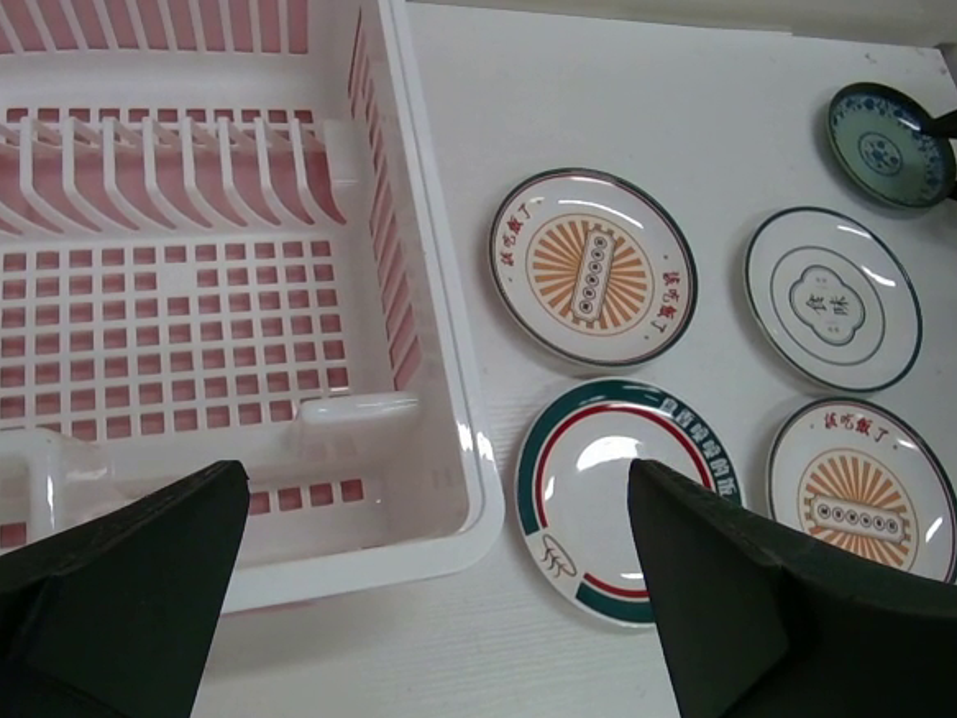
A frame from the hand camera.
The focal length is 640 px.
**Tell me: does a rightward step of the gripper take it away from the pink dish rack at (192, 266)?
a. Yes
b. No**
a

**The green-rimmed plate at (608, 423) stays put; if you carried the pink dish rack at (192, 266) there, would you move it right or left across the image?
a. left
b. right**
b

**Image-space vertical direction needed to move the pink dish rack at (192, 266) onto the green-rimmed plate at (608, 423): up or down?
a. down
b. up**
a

